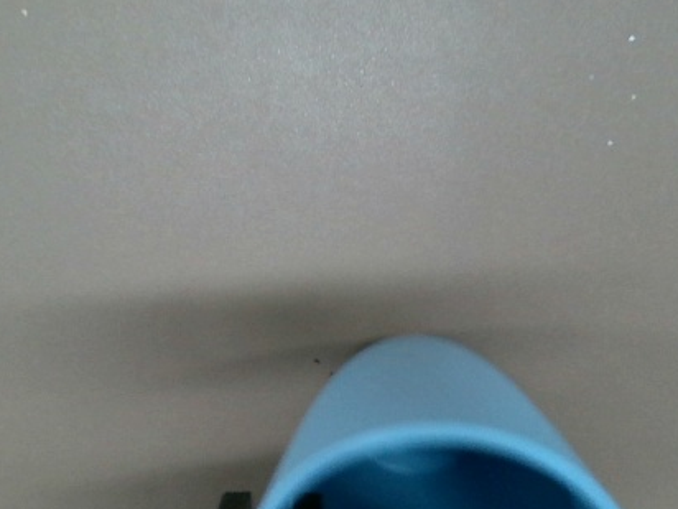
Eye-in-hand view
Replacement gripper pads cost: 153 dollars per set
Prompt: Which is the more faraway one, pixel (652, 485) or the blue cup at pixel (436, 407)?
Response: pixel (652, 485)

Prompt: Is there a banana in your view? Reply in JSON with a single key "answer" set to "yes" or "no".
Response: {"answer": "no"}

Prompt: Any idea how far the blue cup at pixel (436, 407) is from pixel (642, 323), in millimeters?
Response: 109

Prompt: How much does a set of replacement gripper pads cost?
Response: 153 dollars

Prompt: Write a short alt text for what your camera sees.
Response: A blue cup seen close up against a plain grey-brown surface.

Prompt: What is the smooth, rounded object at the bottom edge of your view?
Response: It looks like a blue cup.

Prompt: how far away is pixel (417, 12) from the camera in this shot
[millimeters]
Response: 198

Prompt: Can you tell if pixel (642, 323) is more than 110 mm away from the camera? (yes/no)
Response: yes

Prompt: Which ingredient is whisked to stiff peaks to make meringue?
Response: Egg whites

